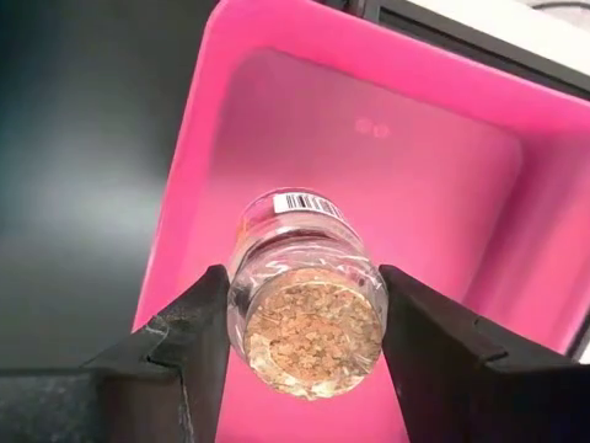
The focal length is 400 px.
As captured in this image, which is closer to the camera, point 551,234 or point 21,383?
point 21,383

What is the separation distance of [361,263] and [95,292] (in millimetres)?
179

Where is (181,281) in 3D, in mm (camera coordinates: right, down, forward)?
(-63, 33, 221)

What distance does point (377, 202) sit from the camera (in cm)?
22.5

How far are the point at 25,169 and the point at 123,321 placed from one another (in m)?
0.097

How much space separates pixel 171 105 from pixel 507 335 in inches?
7.11

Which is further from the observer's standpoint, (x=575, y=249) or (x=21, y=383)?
(x=575, y=249)

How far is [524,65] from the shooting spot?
212 mm

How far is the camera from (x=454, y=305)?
8.3 cm

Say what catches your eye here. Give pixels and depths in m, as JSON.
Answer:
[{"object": "spice jar", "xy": [305, 302], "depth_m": 0.086}, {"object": "pink bin", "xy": [422, 160], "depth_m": 0.222}]

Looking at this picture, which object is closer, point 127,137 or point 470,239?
point 127,137

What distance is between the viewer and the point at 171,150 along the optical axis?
205 millimetres

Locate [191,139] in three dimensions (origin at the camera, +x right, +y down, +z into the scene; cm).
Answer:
(-4.6, -3.6, 17.7)

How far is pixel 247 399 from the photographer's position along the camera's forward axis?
0.244m

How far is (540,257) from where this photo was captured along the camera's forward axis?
0.692 ft

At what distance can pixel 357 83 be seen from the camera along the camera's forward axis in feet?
0.681

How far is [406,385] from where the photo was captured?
87 millimetres

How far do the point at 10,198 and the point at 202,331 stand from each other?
0.188 m
